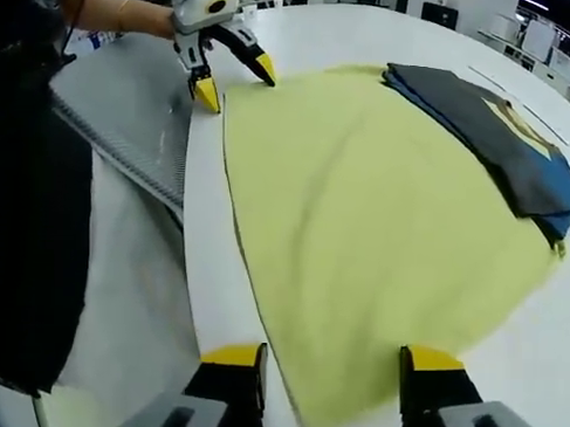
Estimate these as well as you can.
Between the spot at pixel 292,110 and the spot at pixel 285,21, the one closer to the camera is the spot at pixel 292,110.
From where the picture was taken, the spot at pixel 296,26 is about 601 millimetres away.
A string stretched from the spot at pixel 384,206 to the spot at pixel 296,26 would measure 724 millimetres.
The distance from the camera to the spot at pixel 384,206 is 161 millimetres.
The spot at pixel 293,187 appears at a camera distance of 180 millimetres.
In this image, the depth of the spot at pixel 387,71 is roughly 292 millimetres.
